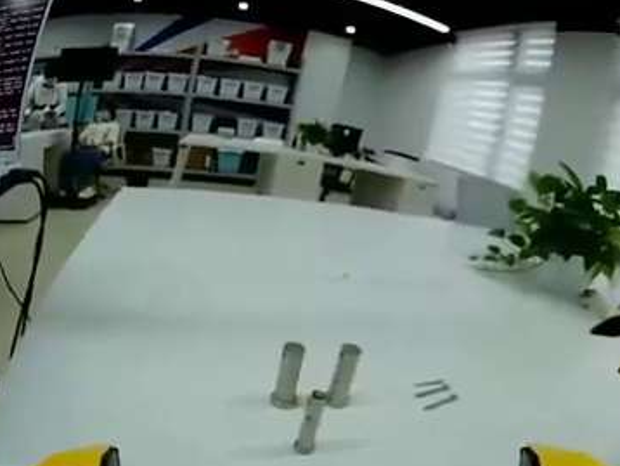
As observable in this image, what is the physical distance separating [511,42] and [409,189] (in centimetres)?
198.9

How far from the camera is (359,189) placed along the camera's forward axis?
403.4cm

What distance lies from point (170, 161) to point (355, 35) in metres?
3.420

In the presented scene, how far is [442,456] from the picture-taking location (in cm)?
27.9

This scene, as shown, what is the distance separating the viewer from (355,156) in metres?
3.927

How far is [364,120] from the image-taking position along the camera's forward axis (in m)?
5.695

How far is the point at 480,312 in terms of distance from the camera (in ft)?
2.027

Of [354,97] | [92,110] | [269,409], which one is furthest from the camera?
[354,97]

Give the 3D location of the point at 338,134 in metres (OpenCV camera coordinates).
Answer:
(0.297, -1.050, 3.794)

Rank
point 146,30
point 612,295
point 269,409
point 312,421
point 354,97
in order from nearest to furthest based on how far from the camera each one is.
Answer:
1. point 312,421
2. point 269,409
3. point 612,295
4. point 146,30
5. point 354,97

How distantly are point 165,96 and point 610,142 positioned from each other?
16.688 feet

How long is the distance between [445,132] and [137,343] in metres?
4.228

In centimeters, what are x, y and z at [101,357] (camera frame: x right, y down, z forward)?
(-21.9, 12.1, 32.2)

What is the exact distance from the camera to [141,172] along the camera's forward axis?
4757mm

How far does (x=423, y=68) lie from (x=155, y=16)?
3863 millimetres

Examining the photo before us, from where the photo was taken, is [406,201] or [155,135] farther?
[155,135]

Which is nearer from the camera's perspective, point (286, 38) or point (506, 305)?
point (506, 305)

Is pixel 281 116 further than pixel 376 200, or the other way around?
pixel 281 116

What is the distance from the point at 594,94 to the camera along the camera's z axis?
6.973 feet

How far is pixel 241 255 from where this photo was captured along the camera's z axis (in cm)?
66.1

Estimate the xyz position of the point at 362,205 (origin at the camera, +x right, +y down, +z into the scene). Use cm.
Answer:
(56.3, -30.3, 392.1)

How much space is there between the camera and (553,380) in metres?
0.430

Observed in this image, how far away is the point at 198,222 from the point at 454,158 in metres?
3.623
